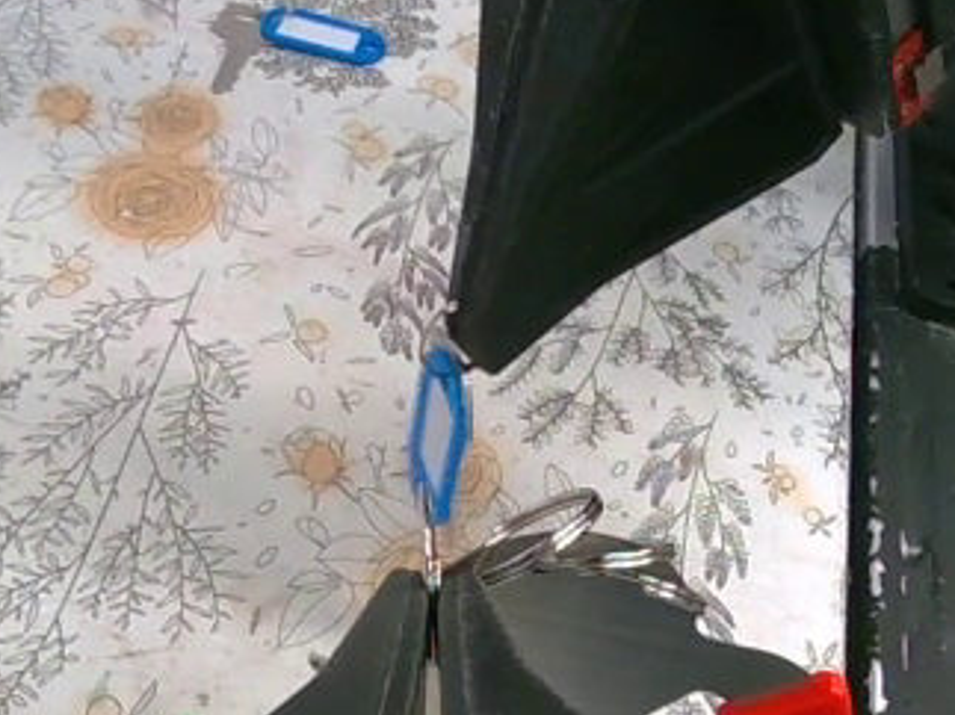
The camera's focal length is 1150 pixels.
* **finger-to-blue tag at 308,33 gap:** 13 inches.
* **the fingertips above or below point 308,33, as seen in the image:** Below.
